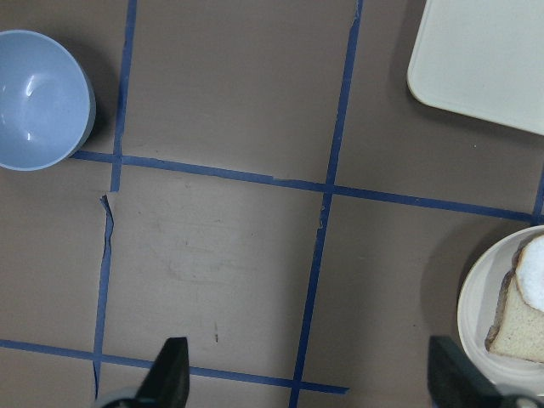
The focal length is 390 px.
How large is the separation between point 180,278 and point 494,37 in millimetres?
437

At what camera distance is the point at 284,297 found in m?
0.461

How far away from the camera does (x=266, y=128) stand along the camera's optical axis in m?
0.437

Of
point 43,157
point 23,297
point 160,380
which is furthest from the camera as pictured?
point 23,297

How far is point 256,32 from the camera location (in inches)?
16.68

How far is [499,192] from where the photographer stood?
446 mm

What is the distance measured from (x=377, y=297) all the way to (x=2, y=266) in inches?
17.20

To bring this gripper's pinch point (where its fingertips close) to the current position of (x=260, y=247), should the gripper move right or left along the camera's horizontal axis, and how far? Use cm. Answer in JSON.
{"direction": "left", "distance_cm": 2.8}

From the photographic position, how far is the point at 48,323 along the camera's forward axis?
0.464 m

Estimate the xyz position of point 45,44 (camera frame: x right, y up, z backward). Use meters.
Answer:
(-0.227, 0.160, -0.389)

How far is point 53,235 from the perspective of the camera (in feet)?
1.478

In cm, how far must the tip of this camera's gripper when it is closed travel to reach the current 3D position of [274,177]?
29.7

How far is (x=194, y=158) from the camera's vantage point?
440 millimetres

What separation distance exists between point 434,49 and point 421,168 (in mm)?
128

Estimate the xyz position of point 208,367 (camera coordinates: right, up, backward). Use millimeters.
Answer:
(-78, -194, -471)

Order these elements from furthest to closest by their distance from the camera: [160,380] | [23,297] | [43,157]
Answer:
1. [23,297]
2. [43,157]
3. [160,380]

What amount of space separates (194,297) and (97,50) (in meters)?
0.293

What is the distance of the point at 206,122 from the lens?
1.429ft

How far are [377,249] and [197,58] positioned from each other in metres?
0.293

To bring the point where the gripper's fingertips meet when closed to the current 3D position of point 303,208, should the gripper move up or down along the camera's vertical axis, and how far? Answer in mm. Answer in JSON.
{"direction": "up", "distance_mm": 54}

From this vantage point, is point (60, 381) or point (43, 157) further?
point (60, 381)

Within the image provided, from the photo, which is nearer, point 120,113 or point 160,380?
point 160,380

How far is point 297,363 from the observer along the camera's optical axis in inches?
18.54

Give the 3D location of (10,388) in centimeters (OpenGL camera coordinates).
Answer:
(-31.9, -22.1, -47.3)

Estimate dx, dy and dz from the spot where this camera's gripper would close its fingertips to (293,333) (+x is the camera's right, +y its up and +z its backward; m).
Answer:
(0.011, -0.094, -0.306)

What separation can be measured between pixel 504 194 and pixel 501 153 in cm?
4.6
